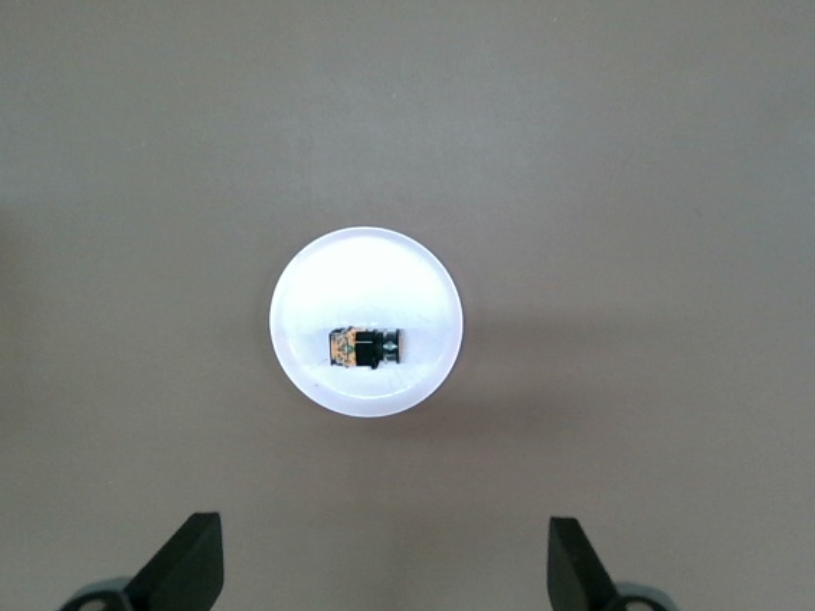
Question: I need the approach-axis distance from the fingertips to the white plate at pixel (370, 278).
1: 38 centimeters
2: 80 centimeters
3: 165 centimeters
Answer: 1

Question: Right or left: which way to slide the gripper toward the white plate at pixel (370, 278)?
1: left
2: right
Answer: 1

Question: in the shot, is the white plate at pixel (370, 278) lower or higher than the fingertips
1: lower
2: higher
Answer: 2

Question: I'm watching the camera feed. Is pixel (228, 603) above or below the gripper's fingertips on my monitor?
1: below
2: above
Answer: 1

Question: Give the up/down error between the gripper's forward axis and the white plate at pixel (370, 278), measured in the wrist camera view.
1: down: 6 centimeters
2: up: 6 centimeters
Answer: 2

